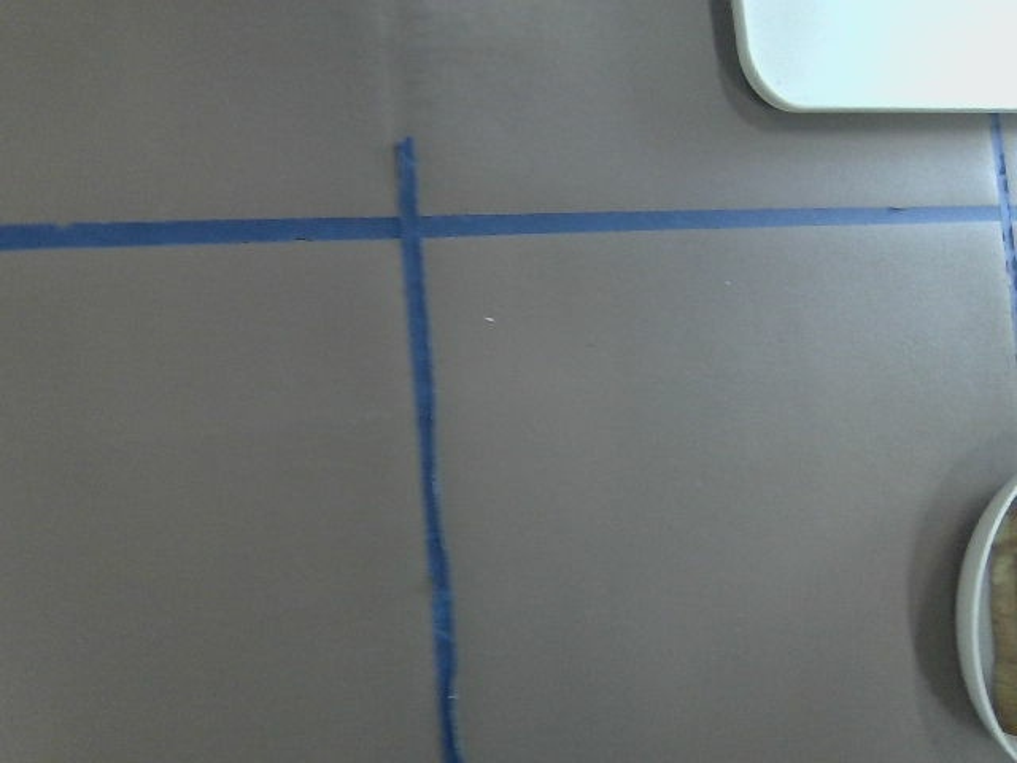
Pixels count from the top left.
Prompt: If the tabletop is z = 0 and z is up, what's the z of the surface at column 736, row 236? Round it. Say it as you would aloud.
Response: zero centimetres

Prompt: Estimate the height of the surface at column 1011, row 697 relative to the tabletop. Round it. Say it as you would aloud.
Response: two centimetres

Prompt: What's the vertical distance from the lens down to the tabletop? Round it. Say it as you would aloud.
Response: thirty-two centimetres

